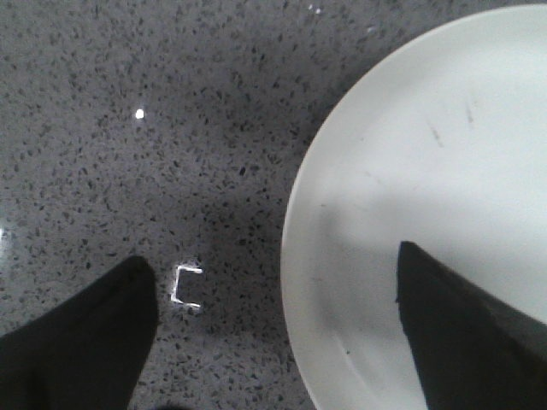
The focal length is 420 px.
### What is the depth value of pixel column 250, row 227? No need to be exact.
~167 mm

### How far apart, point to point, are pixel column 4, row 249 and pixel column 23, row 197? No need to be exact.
~22 mm

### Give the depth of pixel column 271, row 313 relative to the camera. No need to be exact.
~164 mm

